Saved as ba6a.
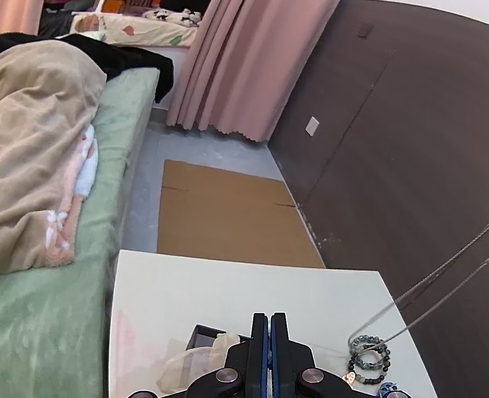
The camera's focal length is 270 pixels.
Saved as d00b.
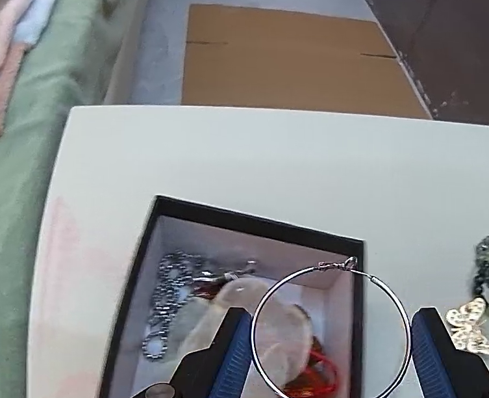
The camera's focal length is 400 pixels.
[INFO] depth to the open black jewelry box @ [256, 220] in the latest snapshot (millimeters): 187
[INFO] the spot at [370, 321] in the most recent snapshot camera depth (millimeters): 220
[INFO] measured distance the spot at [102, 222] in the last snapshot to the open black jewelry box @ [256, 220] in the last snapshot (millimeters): 108
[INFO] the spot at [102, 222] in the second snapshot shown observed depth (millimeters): 239
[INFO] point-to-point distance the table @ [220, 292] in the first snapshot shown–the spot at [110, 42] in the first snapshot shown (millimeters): 1572
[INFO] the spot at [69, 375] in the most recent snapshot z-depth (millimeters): 183
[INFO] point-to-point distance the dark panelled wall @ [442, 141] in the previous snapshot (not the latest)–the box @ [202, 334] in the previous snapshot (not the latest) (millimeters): 859
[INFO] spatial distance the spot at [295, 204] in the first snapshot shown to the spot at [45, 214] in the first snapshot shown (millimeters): 1258
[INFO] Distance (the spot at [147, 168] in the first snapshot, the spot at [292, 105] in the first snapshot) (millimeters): 966
